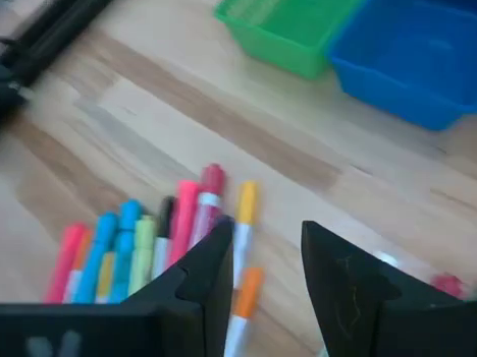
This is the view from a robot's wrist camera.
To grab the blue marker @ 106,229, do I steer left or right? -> Left for the blue marker @ 106,229.
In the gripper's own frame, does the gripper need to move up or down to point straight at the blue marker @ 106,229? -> It's down in the gripper's frame.
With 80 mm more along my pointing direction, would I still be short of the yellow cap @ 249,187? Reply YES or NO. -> YES.
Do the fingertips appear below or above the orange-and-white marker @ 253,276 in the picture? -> In the picture, the fingertips are above the orange-and-white marker @ 253,276.
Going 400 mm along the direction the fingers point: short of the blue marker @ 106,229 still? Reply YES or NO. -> NO.
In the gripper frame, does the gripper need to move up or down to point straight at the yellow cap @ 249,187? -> It's down.
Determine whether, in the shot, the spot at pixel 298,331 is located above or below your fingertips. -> The spot at pixel 298,331 appears below the fingertips in the shot.
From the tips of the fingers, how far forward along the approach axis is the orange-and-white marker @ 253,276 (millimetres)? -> The orange-and-white marker @ 253,276: 114 mm.
